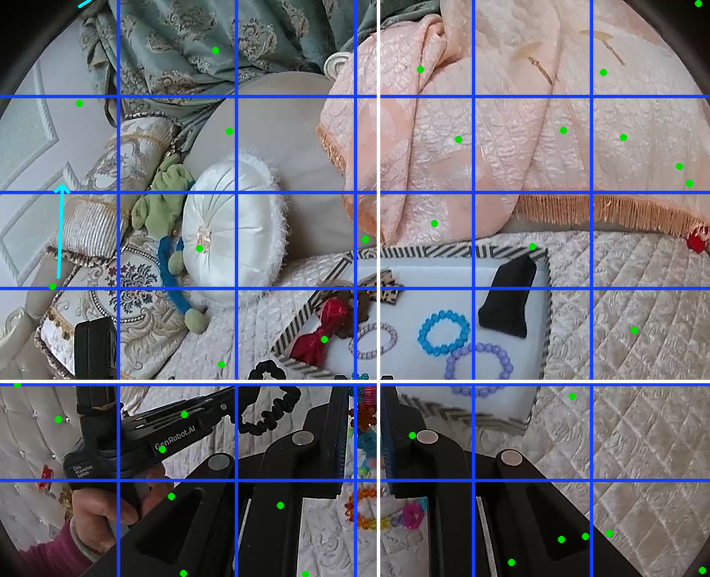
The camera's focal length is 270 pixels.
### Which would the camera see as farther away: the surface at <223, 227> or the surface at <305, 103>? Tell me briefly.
The surface at <223, 227>.

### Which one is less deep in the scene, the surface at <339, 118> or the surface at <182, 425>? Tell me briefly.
Closer: the surface at <182, 425>

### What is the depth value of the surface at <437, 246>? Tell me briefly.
Close to 37.2 cm.

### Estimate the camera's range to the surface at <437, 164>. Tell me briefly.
I'd say 37.1 cm.

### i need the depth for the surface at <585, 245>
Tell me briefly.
Roughly 28.9 cm from the viewpoint.

